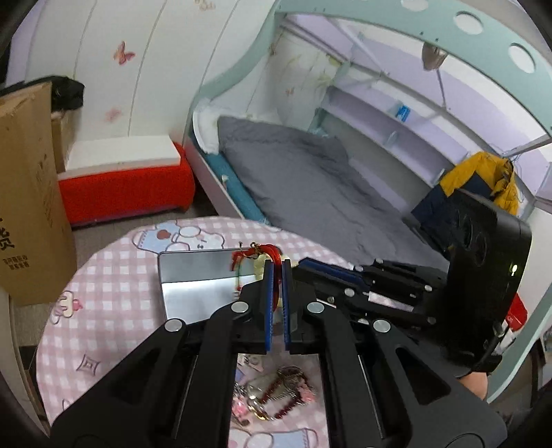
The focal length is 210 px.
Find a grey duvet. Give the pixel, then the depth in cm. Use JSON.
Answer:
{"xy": [310, 179], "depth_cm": 108.2}

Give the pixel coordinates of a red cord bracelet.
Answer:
[257, 253]

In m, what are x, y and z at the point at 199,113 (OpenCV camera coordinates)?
(-0.463, -0.584, 1.110)

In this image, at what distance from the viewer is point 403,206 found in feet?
4.547

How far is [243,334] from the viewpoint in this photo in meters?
0.070

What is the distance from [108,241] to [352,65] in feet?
7.288

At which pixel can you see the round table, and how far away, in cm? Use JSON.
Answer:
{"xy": [110, 286], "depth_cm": 18.1}

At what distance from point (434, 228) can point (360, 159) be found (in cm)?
82.7

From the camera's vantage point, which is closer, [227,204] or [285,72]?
[227,204]

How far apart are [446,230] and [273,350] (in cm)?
131.6

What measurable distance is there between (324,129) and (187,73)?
131.2cm

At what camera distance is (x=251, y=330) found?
0.237 feet

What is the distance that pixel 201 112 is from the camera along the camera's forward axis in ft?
3.674

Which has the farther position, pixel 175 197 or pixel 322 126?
pixel 322 126

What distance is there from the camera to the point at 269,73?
1244 millimetres

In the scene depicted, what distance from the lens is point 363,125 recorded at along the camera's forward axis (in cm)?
151.4

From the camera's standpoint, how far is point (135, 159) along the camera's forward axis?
0.840 metres

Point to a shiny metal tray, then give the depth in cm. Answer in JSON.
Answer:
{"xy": [193, 286], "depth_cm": 23.6}

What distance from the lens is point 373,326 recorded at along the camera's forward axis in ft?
0.212

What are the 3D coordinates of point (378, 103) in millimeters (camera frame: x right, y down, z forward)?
(787, -851, 1377)

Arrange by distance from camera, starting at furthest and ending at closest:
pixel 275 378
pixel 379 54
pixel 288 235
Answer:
1. pixel 379 54
2. pixel 288 235
3. pixel 275 378
